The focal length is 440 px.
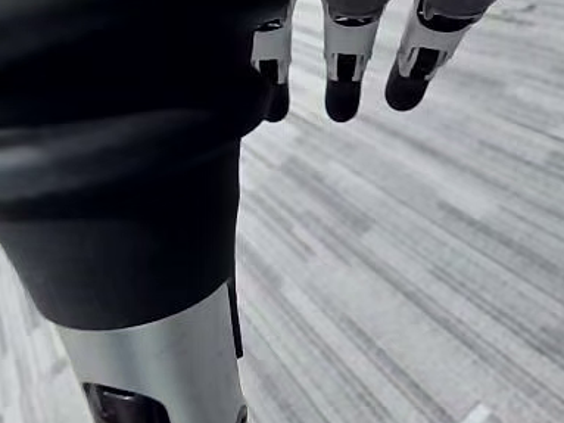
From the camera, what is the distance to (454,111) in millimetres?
659

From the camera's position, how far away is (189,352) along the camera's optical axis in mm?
68

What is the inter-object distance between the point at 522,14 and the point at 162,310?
823mm

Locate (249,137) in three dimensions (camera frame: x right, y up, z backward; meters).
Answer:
(-0.063, 0.144, -0.867)

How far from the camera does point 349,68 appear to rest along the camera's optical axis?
0.17 m

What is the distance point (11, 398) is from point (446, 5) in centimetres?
90.1

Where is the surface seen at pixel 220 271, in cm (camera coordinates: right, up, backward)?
(-1.0, -0.9, -7.0)

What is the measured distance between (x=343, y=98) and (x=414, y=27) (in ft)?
0.14

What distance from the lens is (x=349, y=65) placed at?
170 mm

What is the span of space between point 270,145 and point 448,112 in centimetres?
30.9

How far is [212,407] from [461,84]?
27.89 inches

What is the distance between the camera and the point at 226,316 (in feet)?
0.24

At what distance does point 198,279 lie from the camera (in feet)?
0.21

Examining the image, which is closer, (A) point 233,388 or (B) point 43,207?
(B) point 43,207

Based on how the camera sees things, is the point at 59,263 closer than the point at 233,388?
Yes

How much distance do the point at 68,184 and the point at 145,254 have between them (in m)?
0.01

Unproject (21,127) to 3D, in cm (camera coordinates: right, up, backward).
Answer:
(-2.8, 0.9, -4.8)

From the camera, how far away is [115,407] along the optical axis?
0.07 metres

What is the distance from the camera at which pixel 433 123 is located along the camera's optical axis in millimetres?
665

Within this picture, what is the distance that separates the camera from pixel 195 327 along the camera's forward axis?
67mm
